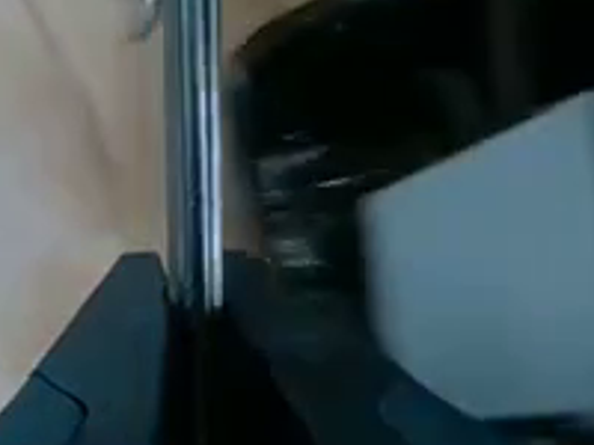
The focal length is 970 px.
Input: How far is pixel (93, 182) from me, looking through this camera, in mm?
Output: Its depth is about 256 millimetres.
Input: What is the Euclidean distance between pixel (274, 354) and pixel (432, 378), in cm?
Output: Approximately 10.5 centimetres.
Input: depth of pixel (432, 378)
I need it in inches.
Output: Looks like 7.2 inches.
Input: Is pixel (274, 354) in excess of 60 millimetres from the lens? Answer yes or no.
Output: Yes
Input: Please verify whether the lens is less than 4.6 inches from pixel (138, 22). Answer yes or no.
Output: No
